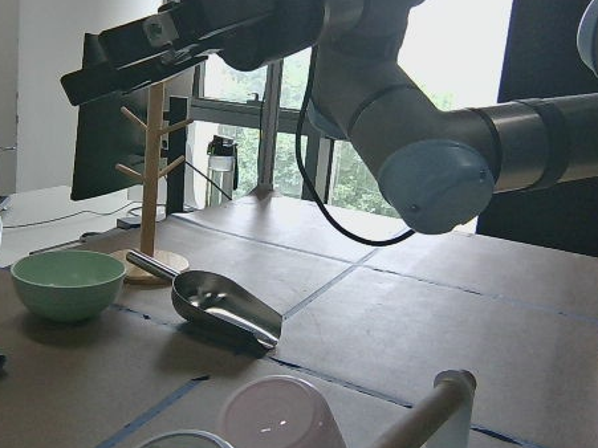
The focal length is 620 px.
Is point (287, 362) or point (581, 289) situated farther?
point (581, 289)

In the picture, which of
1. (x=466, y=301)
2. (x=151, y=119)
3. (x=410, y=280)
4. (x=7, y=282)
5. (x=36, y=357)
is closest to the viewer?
(x=36, y=357)

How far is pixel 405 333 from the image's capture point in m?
0.812

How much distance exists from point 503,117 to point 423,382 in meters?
0.325

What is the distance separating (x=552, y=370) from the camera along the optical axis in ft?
2.470

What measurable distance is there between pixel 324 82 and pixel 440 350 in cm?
39.6

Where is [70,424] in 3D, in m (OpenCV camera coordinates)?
(-0.196, 0.173, 0.529)

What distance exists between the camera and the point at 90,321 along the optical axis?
73.1 centimetres

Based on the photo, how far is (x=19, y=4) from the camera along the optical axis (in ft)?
7.478

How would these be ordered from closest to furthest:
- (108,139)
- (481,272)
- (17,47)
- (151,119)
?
(151,119) → (481,272) → (108,139) → (17,47)

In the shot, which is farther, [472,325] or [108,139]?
[108,139]

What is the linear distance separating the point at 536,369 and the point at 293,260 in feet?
1.408

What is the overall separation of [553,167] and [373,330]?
1.220 feet

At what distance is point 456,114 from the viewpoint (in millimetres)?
473

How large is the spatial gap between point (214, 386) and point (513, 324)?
465 mm

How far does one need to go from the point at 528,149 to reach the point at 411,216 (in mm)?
109

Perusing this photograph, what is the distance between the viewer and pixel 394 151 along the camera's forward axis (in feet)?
1.522

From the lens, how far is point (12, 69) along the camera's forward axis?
2.346 m

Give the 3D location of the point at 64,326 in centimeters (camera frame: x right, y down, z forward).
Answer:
(-27.4, 12.0, 71.1)

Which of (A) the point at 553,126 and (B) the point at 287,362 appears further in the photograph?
(B) the point at 287,362

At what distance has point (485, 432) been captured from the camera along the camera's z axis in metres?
0.603

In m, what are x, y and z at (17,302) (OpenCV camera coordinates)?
(-0.353, 0.100, 0.760)

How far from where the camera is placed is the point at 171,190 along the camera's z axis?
1.402 meters
